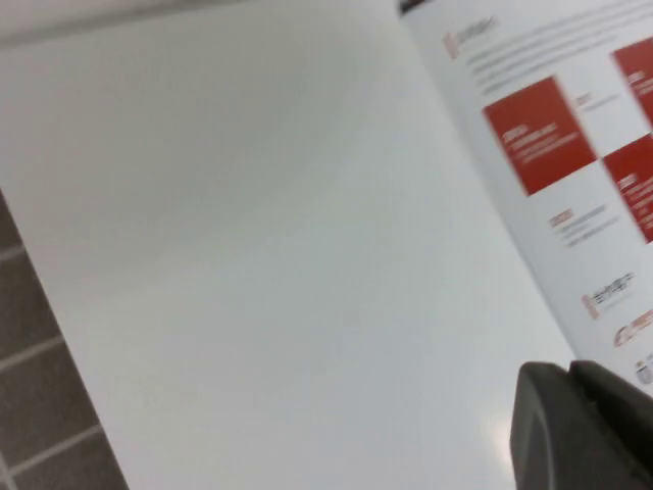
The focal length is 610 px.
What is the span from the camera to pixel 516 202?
345mm

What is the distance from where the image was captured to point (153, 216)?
30.2 centimetres

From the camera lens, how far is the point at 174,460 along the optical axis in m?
0.277

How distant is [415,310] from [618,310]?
0.115m

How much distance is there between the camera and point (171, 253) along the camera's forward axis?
300 millimetres

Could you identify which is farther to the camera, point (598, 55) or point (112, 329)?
point (598, 55)

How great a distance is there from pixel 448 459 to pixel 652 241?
0.584 ft

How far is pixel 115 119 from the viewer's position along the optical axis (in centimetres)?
30.1

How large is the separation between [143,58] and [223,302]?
124 millimetres

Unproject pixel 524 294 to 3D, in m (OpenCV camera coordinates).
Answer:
(0.111, 0.022, 0.339)

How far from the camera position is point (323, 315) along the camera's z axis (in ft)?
1.018

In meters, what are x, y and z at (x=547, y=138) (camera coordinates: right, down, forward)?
(0.131, -0.068, 0.362)

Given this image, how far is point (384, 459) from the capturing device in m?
0.299

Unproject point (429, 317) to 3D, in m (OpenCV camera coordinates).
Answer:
(0.056, 0.034, 0.324)

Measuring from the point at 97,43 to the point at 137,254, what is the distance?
0.100 meters

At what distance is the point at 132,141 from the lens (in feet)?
0.996

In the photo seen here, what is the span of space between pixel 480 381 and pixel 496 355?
17 millimetres

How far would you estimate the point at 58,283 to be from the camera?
11.15 inches

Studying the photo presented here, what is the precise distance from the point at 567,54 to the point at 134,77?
0.853ft
